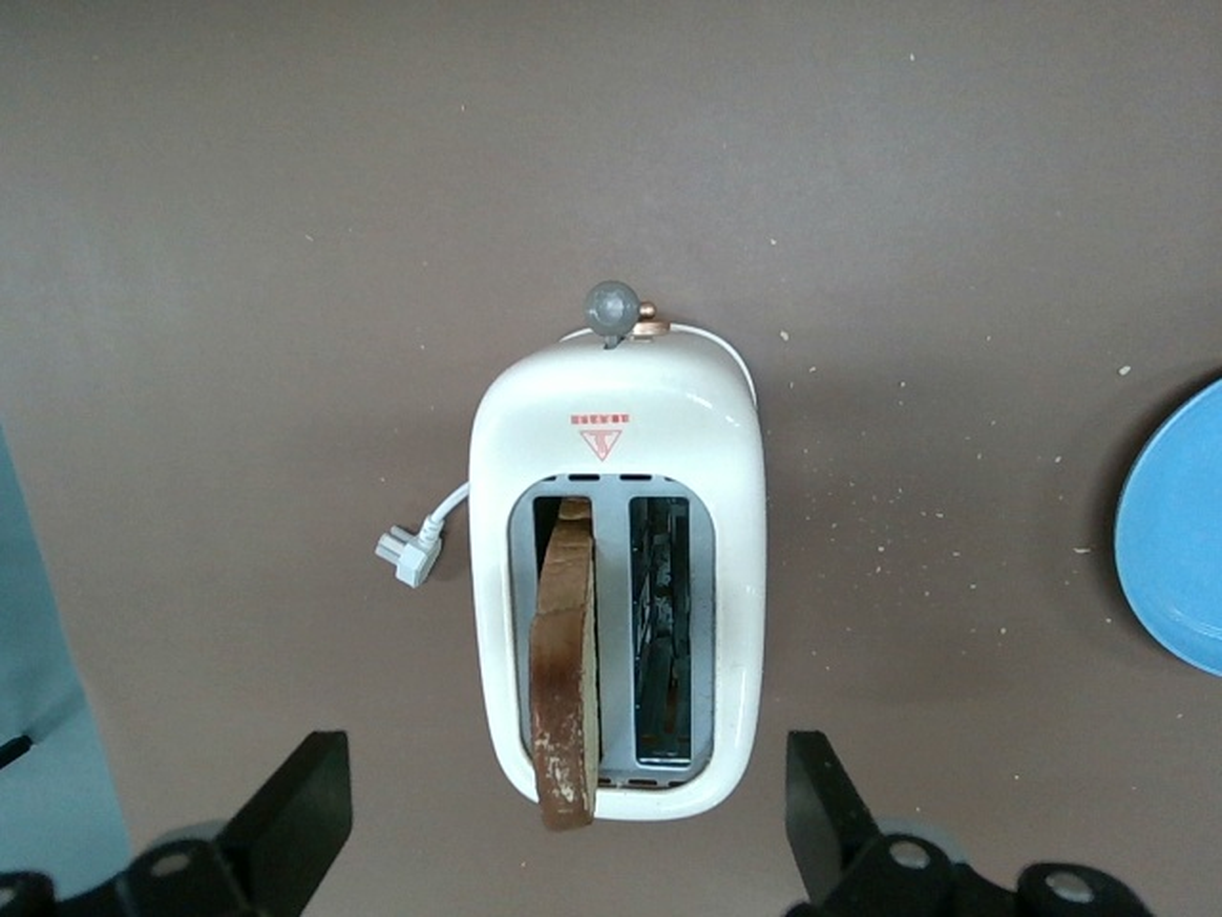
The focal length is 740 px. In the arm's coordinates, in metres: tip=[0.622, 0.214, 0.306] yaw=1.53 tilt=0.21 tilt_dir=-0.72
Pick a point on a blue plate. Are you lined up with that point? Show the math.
Blue plate: pixel (1169, 520)
Where the gripper would land: (643, 516)
Gap right in the image ≈ 0.297 m
Gap up in the image ≈ -0.044 m
Image right, in the arm's axes = (cos(yaw), sin(yaw)) = (cos(1.53), sin(1.53)) = (0.041, 0.999)
Image up, in the arm's axes = (-sin(yaw), cos(yaw)) = (-0.999, 0.041)
Move = gap right · image right + gap up · image up = 0.297 · (0.041, 0.999) + (-0.044) · (-0.999, 0.041) = (0.056, 0.295) m
Target = tip + move = (0.622, 0.214) + (0.056, 0.295) = (0.678, 0.509) m
Length of the move = √(0.056² + 0.295²) = 0.300 m
Lined up (within 0.02 m)? 0.300 ≥ 0.02, so no
